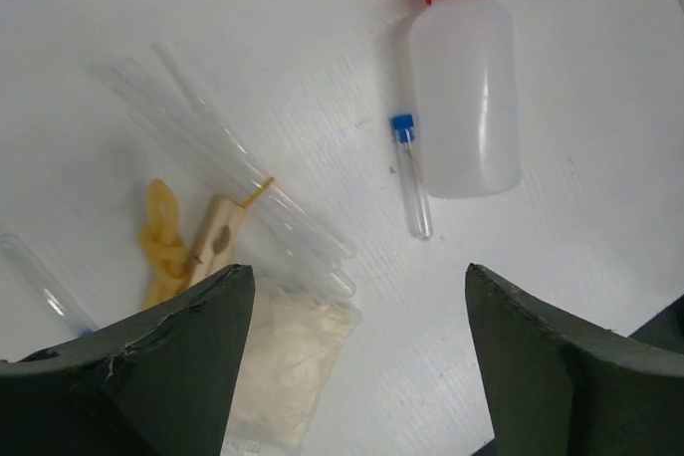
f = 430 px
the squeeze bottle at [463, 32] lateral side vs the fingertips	right
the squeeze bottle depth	0.230 m
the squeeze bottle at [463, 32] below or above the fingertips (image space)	above
